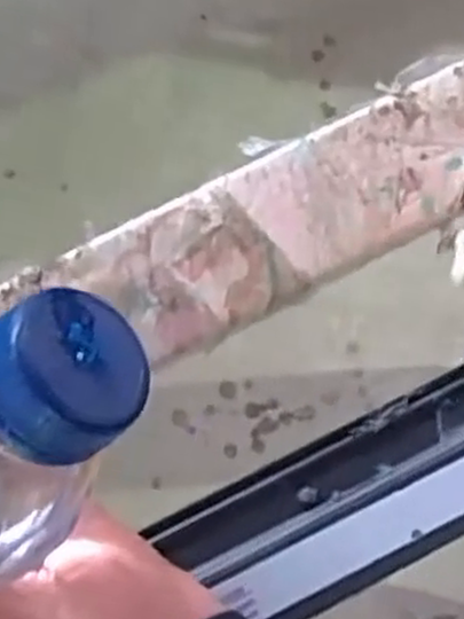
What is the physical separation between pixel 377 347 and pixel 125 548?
92.8 cm

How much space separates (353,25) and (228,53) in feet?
0.618

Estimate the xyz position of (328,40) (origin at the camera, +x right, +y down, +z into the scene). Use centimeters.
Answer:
(13.9, -39.0, 123.4)

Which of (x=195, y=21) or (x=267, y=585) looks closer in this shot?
(x=267, y=585)

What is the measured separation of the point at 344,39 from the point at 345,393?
0.508 meters

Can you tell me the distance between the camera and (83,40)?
1.249m

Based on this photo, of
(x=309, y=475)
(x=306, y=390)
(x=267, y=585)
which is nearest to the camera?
(x=267, y=585)

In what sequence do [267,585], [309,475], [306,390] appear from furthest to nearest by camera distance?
[306,390] → [309,475] → [267,585]

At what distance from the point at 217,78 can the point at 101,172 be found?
0.215m

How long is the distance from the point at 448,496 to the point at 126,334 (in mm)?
131

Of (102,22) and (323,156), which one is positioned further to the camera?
(102,22)

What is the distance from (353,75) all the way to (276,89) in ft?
0.372

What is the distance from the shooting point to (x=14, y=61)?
4.101ft

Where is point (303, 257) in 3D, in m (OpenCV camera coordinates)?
(0.031, -0.023, 0.384)

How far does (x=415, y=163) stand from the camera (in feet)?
1.272

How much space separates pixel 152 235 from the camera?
0.383m

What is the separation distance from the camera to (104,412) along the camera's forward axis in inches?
8.21

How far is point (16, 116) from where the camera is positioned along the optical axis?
1.264m

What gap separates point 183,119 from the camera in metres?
1.255

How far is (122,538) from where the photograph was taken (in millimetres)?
272

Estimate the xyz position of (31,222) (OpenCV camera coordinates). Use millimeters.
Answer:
(-280, -123, 1243)

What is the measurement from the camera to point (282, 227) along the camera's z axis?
384 millimetres
